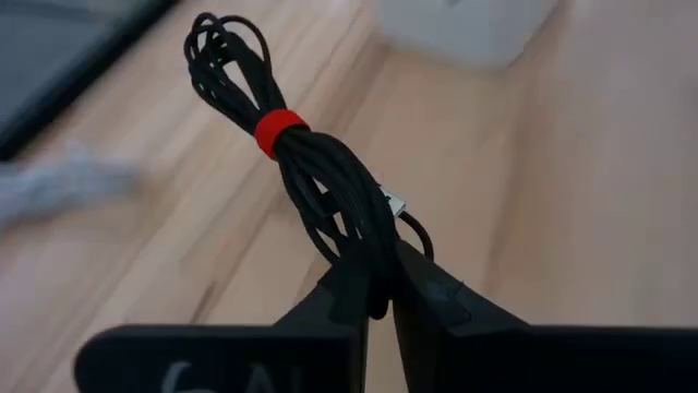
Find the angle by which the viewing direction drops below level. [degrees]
56
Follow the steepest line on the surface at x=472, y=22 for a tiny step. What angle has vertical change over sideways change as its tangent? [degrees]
85
